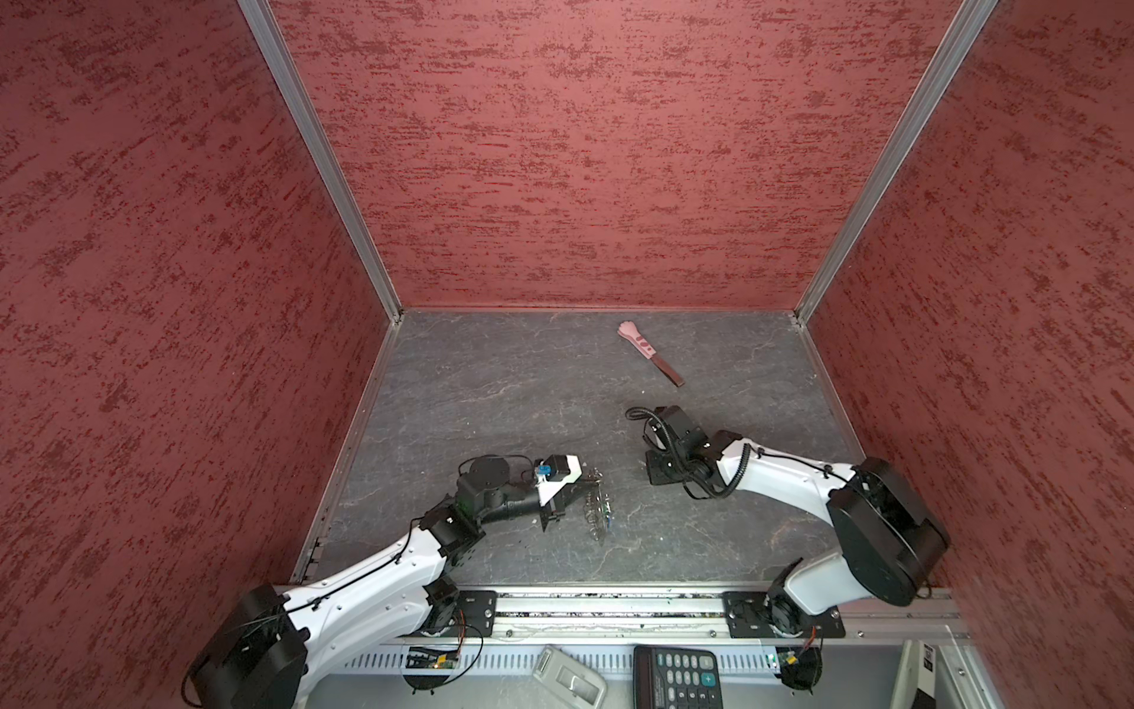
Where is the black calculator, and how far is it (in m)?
(664, 676), 0.676 m
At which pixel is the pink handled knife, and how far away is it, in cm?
(628, 329), 115.3 cm
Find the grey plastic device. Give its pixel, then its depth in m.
(576, 683), 0.682 m
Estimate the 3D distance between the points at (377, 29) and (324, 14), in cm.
8.9
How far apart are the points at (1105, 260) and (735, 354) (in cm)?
66.6
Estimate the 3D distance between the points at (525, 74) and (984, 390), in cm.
97.4
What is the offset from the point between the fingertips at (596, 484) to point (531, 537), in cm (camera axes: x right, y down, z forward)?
-12.2, 14.0, 11.5
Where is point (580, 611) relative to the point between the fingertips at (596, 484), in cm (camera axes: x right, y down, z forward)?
-2.7, 24.1, 4.0
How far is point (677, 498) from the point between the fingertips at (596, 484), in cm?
25.7
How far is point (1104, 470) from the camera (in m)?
0.550
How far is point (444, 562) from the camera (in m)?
0.579
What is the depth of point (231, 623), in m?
0.435
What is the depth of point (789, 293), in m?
1.228
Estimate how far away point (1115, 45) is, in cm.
54.8
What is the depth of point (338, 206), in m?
0.988
